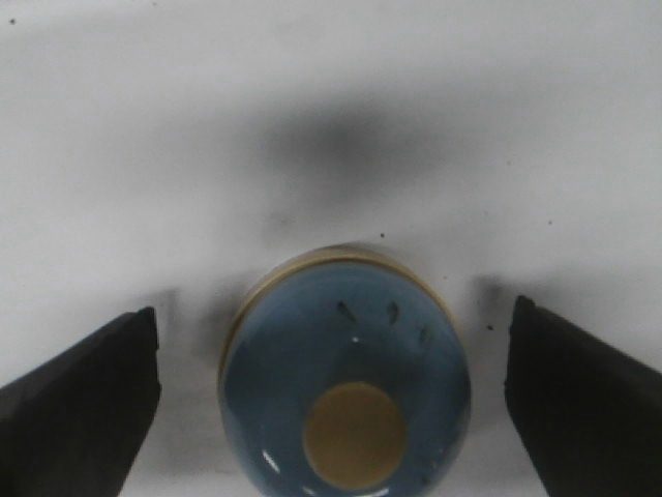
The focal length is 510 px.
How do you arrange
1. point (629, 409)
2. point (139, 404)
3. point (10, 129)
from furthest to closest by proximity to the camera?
1. point (10, 129)
2. point (139, 404)
3. point (629, 409)

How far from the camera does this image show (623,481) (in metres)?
0.07

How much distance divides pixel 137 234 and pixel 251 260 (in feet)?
0.10

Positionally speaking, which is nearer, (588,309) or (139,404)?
(139,404)

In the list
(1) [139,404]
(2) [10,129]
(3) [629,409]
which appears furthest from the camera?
(2) [10,129]

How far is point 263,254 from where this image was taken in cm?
14.0

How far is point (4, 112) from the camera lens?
13.7cm

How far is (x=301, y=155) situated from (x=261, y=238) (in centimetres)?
2.5

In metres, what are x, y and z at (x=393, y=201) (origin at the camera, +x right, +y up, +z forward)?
(0.017, 0.007, 0.142)

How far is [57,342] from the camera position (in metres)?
0.14

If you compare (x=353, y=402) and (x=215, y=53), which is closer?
(x=353, y=402)

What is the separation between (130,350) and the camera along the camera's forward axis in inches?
3.79

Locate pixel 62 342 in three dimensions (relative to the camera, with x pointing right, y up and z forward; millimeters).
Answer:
(-72, -31, 138)

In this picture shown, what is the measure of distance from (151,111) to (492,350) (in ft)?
0.38

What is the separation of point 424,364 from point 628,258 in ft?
0.25

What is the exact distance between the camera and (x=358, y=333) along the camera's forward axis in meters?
0.11

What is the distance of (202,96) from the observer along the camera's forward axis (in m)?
0.14

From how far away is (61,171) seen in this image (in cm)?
13.7

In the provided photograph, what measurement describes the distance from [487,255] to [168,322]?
0.297 ft

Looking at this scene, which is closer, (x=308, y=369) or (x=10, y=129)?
(x=308, y=369)

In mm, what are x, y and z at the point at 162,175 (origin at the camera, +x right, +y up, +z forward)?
(-46, 14, 139)

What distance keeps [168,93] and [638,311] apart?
0.475 ft

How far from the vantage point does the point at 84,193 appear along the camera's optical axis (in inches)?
5.42
